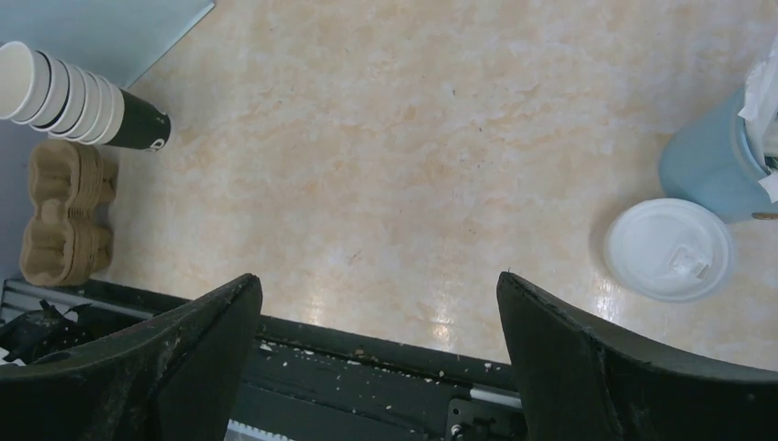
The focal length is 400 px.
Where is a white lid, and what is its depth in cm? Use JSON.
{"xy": [668, 239], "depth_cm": 35.4}
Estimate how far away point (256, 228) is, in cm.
55.0
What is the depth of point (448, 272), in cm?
46.1
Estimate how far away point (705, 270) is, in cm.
33.9
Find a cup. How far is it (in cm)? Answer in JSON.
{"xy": [23, 62], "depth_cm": 42.4}
